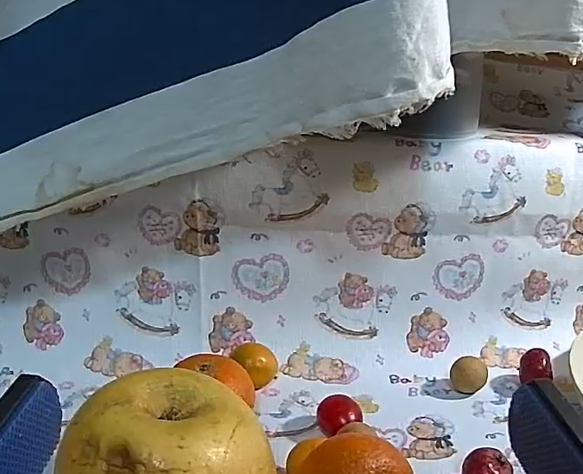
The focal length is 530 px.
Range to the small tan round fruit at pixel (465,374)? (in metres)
0.300 meters
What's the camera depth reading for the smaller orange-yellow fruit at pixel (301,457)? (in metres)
0.213 meters
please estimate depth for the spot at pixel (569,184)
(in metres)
0.327 meters
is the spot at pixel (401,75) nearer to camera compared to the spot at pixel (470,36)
Yes
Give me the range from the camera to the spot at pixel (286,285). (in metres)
0.344 meters
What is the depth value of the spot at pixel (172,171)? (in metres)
0.261 meters
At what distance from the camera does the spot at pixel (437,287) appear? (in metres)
0.348 meters
